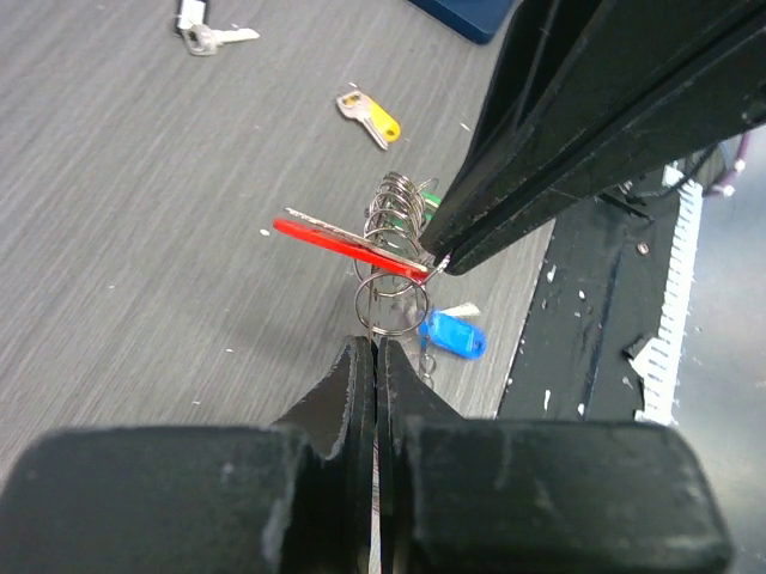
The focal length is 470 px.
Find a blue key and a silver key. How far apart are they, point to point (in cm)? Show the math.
Blue key: at (450, 334), depth ≈ 30.7 cm
Silver key: at (354, 107), depth ≈ 35.2 cm
Gap in the image plane ≈ 17.9 cm
Depth gap = 35.2 - 30.7 = 4.5 cm
Straight-line distance = √(gap in the image plane² + depth gap²) = √(17.9² + 4.5²) = 18.5 cm
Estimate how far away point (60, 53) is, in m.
0.312
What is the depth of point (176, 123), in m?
0.317
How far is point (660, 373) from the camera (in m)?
0.348
